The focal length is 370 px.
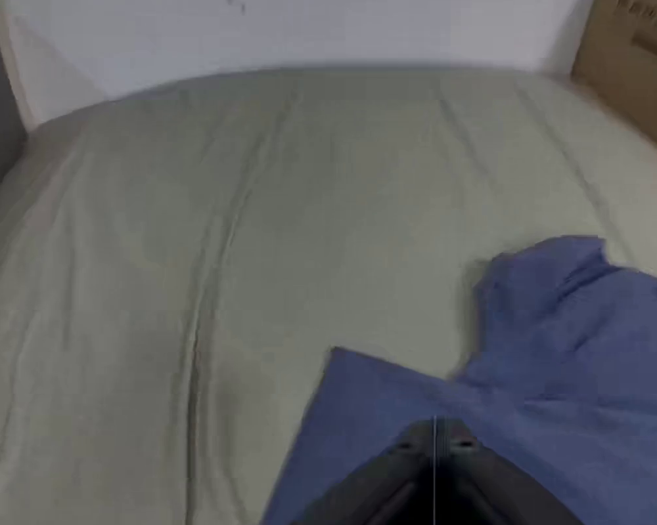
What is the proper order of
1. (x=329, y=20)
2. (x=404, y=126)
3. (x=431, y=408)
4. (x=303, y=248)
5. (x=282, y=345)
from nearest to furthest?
(x=431, y=408), (x=282, y=345), (x=303, y=248), (x=404, y=126), (x=329, y=20)

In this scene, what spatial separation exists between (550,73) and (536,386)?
98.1cm

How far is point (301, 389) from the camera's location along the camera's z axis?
29.6 centimetres

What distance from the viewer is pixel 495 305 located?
307 mm

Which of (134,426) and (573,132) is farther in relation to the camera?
(573,132)

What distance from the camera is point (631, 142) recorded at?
583 millimetres

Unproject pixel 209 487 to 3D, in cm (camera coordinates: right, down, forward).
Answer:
(-9.9, 16.5, 24.6)

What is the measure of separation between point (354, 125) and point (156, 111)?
1.386 feet

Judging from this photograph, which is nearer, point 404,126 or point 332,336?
point 332,336

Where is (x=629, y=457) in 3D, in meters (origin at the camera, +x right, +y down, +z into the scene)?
(0.239, 0.168, 0.211)

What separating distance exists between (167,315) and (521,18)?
1019 mm

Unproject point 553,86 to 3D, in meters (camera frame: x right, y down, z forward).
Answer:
(0.548, -0.465, 0.766)

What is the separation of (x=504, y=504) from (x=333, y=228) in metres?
0.374

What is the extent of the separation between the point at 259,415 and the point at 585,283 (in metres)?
0.329

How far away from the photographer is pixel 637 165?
518 mm

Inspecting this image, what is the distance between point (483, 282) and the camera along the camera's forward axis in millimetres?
342

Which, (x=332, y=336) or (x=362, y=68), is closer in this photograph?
(x=332, y=336)

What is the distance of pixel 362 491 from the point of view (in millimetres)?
74

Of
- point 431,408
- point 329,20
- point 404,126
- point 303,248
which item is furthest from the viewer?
point 329,20

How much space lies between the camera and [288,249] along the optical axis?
40.3 centimetres

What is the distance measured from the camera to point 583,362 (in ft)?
0.887

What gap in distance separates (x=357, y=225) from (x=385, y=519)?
1.213 ft

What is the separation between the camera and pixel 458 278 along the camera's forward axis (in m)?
0.362
